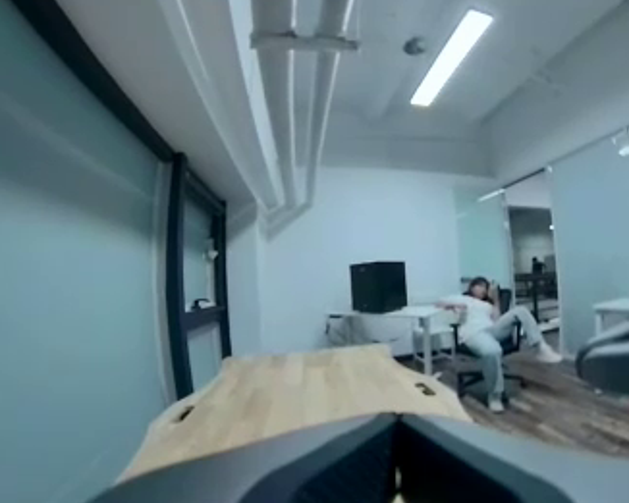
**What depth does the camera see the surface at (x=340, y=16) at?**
I'd say 0.93m.

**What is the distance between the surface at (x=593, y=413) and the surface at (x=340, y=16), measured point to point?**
About 2.84m, straight-line.

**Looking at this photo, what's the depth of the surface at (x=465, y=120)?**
About 3.93m.

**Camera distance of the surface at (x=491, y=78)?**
2.87m or so.

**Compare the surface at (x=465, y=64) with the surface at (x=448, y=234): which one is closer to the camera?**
The surface at (x=465, y=64) is nearer.

